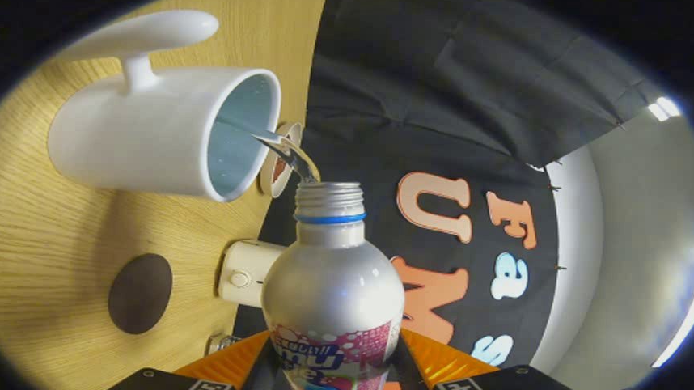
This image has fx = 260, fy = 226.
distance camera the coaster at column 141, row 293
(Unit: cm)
17.6
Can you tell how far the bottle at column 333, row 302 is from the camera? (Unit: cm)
8.8
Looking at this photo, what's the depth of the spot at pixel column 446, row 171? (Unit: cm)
98.5
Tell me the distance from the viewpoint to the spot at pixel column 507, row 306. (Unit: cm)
80.5
